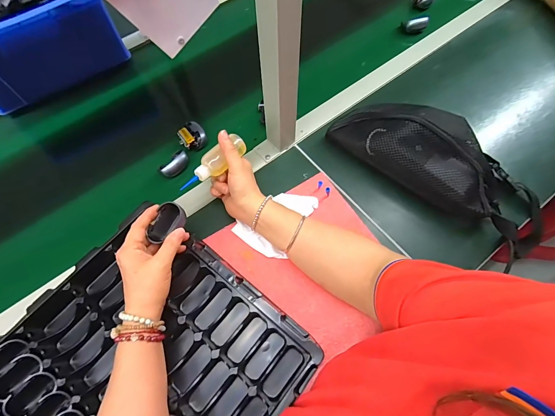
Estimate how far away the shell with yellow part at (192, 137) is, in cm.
53.5
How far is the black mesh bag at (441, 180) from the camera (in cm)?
45.8
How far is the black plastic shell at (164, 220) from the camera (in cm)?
38.8
